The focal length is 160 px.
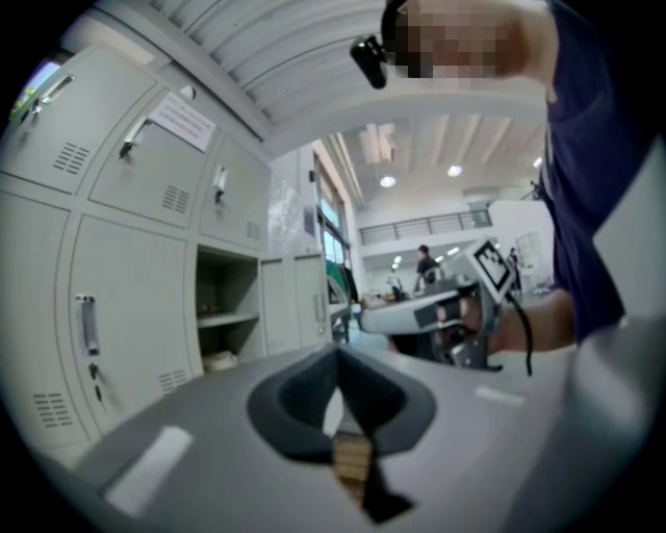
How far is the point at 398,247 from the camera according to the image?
5.474 m

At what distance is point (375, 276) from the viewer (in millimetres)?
5774

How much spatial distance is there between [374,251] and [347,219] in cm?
156.3

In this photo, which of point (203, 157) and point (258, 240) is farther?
point (258, 240)

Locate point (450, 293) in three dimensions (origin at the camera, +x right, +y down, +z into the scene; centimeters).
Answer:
(11.3, 2.6, 13.0)

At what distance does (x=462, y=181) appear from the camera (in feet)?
15.102

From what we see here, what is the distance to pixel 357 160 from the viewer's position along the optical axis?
14.204 ft

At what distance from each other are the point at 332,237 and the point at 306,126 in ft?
9.470

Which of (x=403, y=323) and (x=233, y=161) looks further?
(x=233, y=161)

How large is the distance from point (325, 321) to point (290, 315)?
0.121 meters

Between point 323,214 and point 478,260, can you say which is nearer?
point 478,260

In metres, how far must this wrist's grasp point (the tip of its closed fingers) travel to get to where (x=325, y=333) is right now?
0.437

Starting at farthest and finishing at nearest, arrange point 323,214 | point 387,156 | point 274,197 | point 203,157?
1. point 387,156
2. point 323,214
3. point 274,197
4. point 203,157

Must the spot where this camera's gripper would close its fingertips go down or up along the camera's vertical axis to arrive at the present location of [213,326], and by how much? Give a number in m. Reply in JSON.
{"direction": "down", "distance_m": 0.255}

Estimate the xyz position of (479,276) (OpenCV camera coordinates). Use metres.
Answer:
(0.139, 0.010, 0.117)

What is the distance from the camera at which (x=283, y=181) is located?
0.917 m

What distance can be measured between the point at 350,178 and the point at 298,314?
5169 mm

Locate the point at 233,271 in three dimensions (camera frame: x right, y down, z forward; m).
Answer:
(-0.474, 0.023, 0.669)

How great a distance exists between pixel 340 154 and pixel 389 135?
1471mm

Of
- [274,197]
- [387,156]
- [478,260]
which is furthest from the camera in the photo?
[387,156]

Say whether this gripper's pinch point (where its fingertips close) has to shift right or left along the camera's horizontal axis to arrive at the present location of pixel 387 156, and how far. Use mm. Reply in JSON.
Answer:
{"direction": "right", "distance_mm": 1566}

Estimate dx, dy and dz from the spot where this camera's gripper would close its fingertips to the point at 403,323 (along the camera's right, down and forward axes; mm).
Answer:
(58, 1, 27)

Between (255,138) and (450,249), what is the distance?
20.452 ft

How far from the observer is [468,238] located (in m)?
4.598

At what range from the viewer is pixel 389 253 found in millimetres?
5596

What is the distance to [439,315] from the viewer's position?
0.432 feet

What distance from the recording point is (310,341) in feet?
1.676
